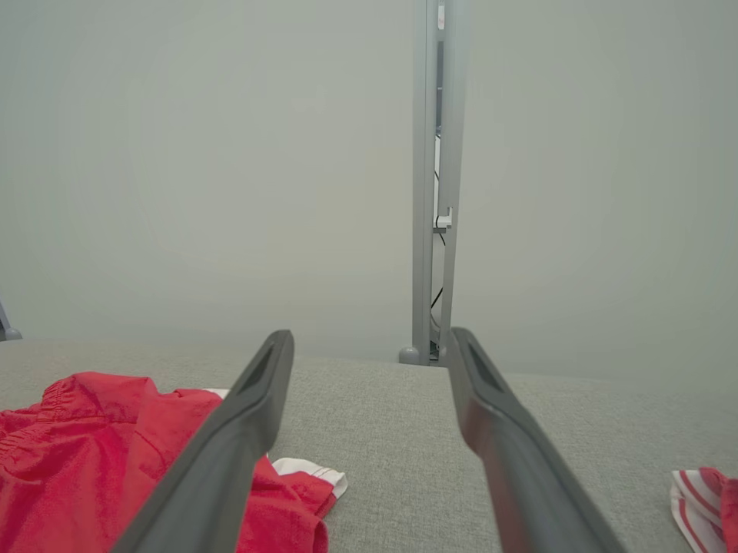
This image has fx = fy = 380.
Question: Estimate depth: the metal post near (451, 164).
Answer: ~61.6 cm

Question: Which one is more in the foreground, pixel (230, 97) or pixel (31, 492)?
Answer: pixel (31, 492)

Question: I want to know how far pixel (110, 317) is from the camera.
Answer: ~81.7 cm

